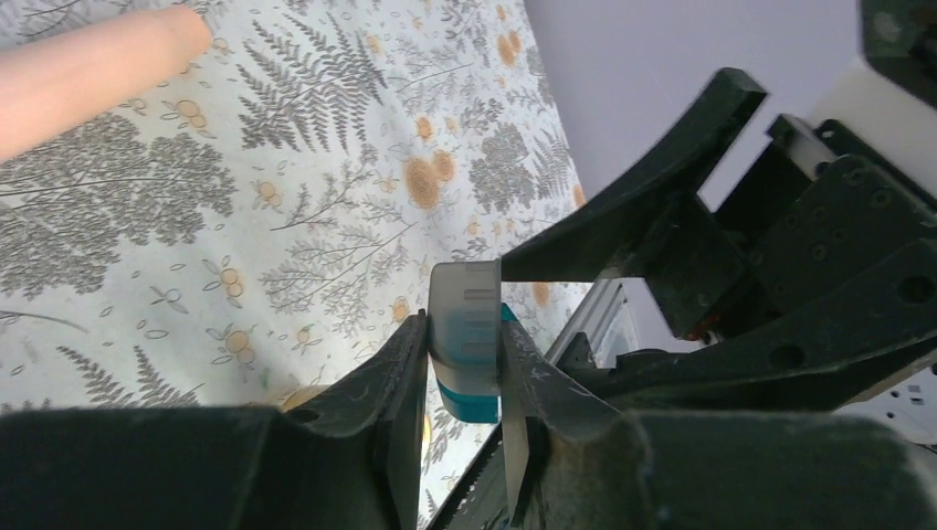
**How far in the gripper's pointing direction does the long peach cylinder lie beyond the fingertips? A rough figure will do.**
about 0.11 m

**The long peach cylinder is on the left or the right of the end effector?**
left

